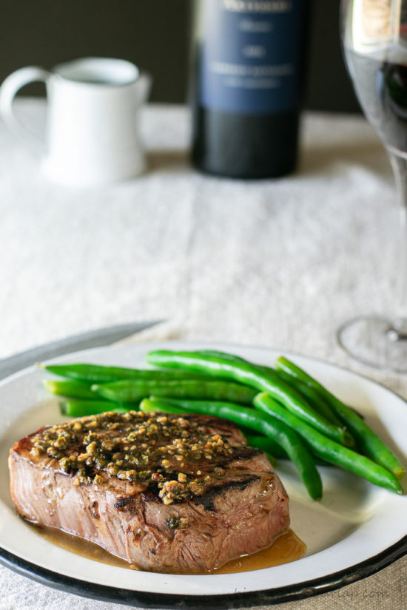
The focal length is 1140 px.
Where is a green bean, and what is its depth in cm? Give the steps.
Position in the image: (253, 381)
Opposite edges: (149, 352), (352, 439)
Size in the image = √((352 - 149)² + (439 - 352)²) = 221 px
Physical size ≈ 9.9 cm
Distance = focal length · physical size / size in the image = 1140 · 9.9 / 221 = 51.1 cm
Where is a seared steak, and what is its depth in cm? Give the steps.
Position in the image: (151, 489)
Opposite edges: (9, 464), (286, 509)
Size in the image = √((286 - 9)² + (509 - 464)²) = 281 px
Physical size ≈ 10.6 cm
Distance = focal length · physical size / size in the image = 1140 · 10.6 / 281 = 43.0 cm
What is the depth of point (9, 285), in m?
0.677
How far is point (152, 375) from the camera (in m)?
0.523
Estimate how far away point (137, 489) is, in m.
0.419
